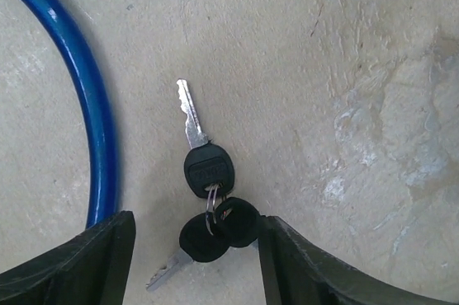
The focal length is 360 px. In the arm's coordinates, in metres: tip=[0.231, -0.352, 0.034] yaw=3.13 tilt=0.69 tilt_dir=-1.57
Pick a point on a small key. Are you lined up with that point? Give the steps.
Small key: pixel (210, 169)
Where the gripper would land if lowered vertically: (197, 210)
Error right in the image ≈ 0.007 m
Error up in the image ≈ 0.019 m
Image right, in the arm's axes = (cos(yaw), sin(yaw)) = (cos(3.13), sin(3.13)) = (-1.000, 0.012)
Image up, in the arm's axes = (-sin(yaw), cos(yaw)) = (-0.012, -1.000)
Move = error right · image right + error up · image up = 0.007 · (-1.000, 0.012) + 0.019 · (-0.012, -1.000) = (-0.007, -0.019) m
Goal = tip + move = (0.231, -0.352) + (-0.007, -0.019) = (0.224, -0.371) m
Distance to move = √((-0.007)² + (-0.019)²) = 0.02025 m
Lined up (within 0.02 m)? 0.02025 ≥ 0.02, so no
